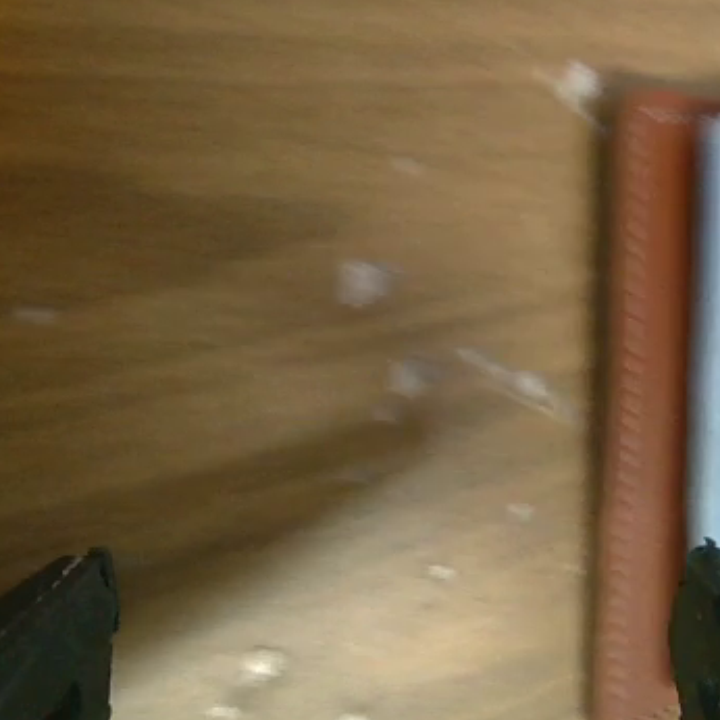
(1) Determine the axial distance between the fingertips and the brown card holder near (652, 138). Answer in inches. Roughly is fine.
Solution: 2 inches
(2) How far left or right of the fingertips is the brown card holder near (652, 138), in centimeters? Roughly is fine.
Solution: 4 centimeters right
